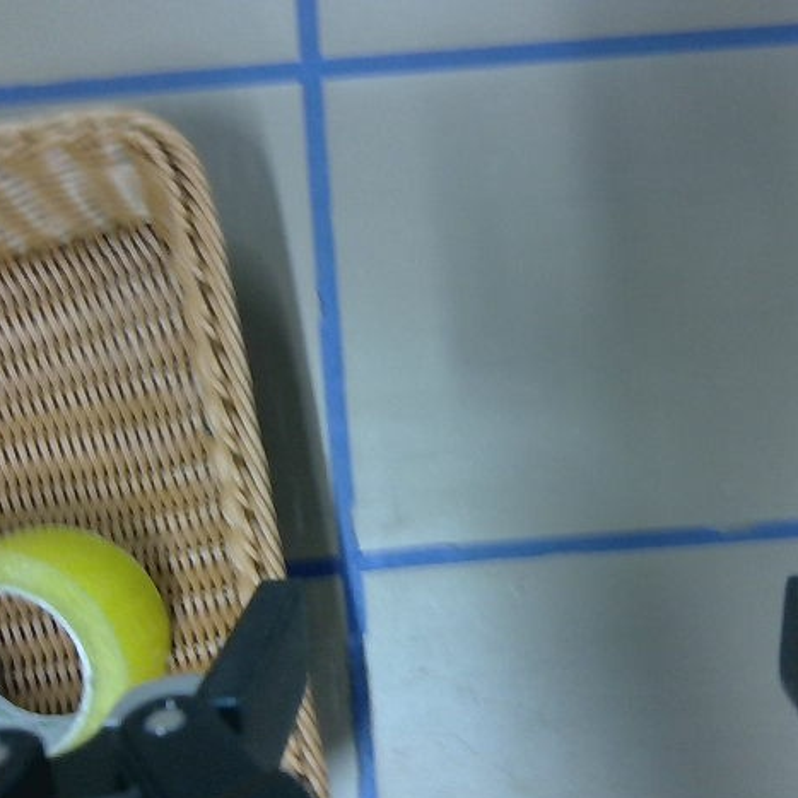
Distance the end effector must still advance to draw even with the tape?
6.3 inches.
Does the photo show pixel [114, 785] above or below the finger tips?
Below.
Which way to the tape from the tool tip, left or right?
Left.
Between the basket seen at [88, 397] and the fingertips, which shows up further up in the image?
The basket seen at [88, 397].
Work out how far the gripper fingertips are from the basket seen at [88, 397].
11.3 inches.
